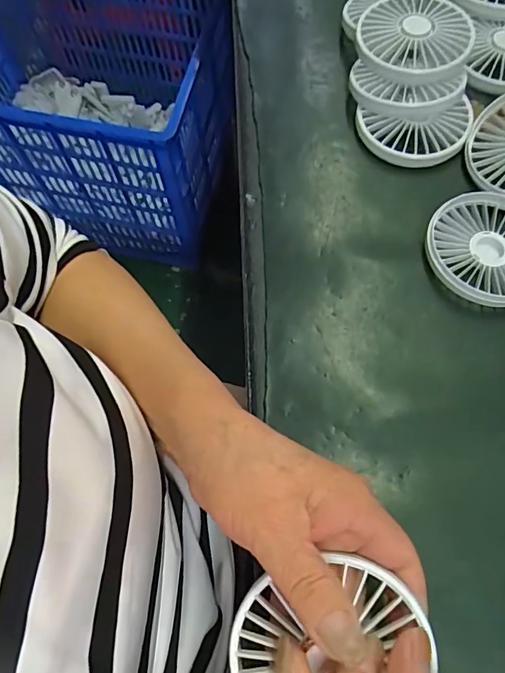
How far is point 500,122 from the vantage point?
1.215 feet

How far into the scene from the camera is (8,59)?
1.25m

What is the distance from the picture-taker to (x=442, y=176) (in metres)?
0.36

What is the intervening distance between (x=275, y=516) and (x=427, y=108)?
13.04 inches

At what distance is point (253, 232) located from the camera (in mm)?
358

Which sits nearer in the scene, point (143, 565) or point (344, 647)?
point (344, 647)

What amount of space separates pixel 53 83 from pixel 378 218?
47.13 inches

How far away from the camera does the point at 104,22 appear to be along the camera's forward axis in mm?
1158

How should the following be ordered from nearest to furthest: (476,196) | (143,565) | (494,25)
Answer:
(143,565) < (476,196) < (494,25)

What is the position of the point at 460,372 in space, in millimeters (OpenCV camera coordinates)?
(132, 24, 285)

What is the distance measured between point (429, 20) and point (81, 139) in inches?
27.91

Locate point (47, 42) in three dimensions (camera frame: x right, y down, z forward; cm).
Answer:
(-46.8, -66.7, 121.3)

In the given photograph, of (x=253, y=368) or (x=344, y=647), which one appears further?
(x=253, y=368)

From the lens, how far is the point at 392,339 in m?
0.31

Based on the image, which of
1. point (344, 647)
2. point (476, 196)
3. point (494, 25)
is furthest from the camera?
point (494, 25)

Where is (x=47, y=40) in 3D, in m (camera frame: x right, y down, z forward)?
(-0.464, -0.669, 1.209)

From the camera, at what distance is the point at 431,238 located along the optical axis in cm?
32.8

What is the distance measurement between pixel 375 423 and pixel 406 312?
0.272 ft

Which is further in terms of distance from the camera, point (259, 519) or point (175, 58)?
point (175, 58)

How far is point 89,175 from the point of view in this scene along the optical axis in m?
0.99

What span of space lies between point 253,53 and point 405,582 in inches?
16.56

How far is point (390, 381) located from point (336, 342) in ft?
0.15

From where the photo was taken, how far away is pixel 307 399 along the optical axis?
0.29 m
